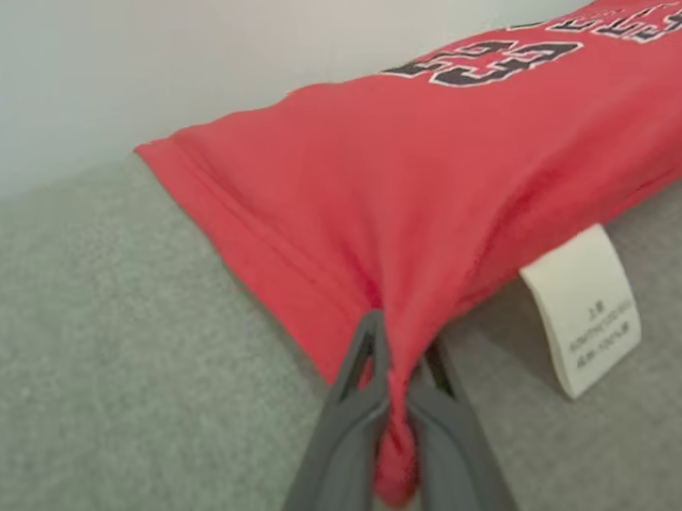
**In this picture, how far from the camera is point (664, 452)? I need it in mm.**
99mm

**Say how much deeper point (416, 43) sits than point (548, 472). I need it in mm.**
351mm

**checking depth order, point (153, 79) or point (664, 419) nearer the camera?**
point (664, 419)

